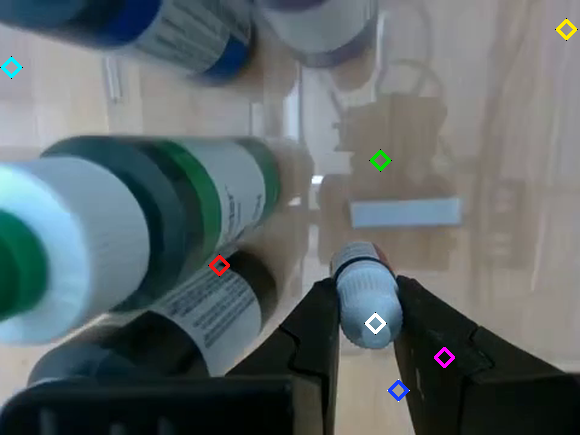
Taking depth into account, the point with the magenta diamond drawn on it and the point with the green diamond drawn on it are 7.9 cm apart.
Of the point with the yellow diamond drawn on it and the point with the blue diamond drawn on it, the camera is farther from the point with the blue diamond drawn on it.
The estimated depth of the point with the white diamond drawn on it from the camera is 8.5 cm.
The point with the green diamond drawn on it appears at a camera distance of 13.0 cm.
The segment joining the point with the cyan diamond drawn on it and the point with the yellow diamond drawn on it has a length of 18.5 cm.
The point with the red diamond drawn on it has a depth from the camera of 13.8 cm.
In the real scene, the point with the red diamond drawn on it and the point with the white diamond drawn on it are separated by 6.9 cm, point to point.
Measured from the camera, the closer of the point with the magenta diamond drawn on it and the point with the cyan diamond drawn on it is the point with the magenta diamond drawn on it.
